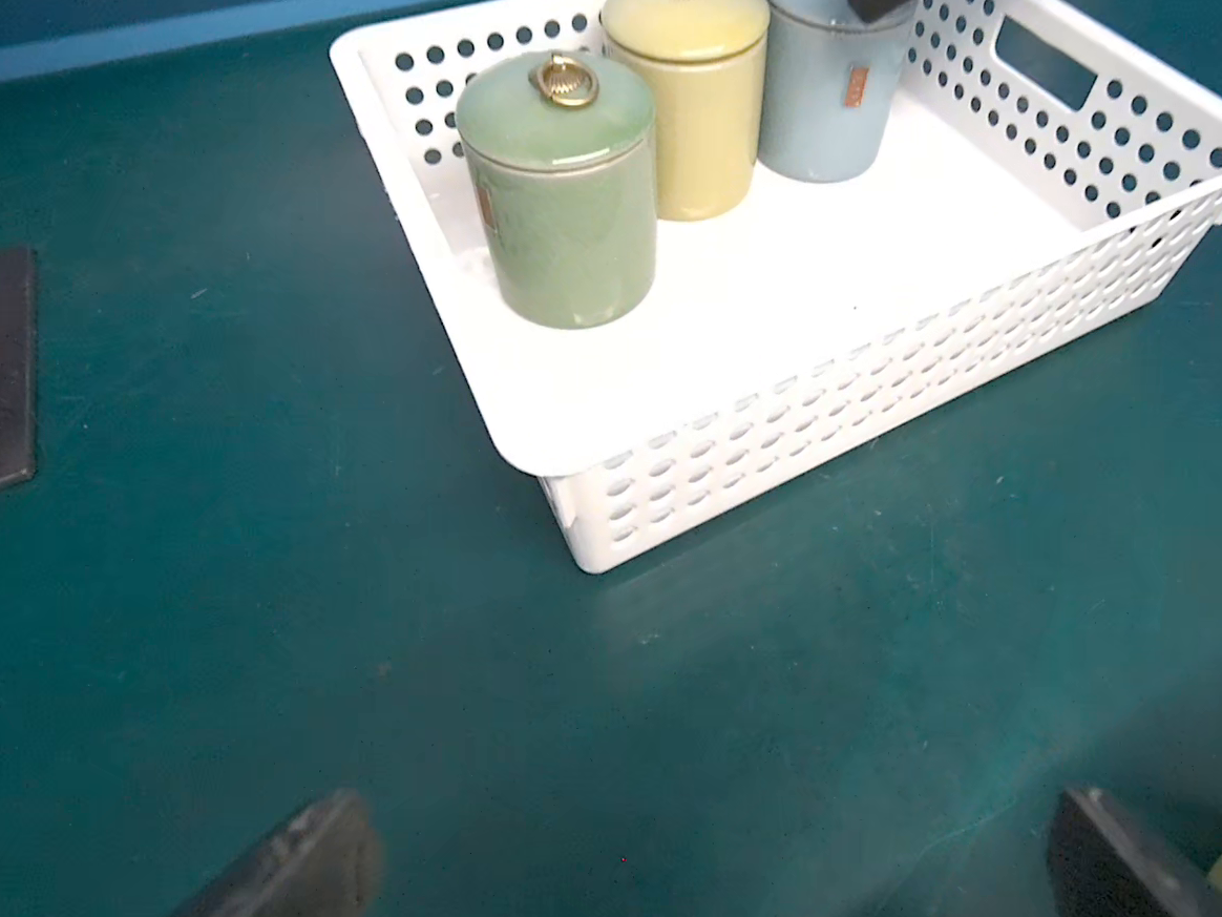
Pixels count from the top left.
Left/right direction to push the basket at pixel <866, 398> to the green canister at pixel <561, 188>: left.
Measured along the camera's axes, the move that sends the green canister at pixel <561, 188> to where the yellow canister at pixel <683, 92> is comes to 0.043m to the right, 0.054m up and 0.053m forward.
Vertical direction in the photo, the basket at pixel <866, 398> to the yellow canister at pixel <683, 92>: up.
